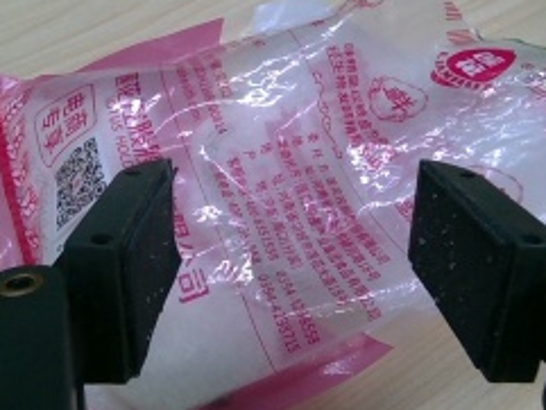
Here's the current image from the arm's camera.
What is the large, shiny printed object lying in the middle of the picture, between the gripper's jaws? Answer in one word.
Packet

Next, the distance between the spot at pixel (84, 291) and the packet @ (327, 186). Report lengths in inches.
About 3.1 inches.

What's the camera depth reading for the packet @ (327, 186), in inches?
About 5.4 inches.

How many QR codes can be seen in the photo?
There is one QR code.

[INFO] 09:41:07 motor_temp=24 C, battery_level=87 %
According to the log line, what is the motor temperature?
The motor temperature is 24 C.

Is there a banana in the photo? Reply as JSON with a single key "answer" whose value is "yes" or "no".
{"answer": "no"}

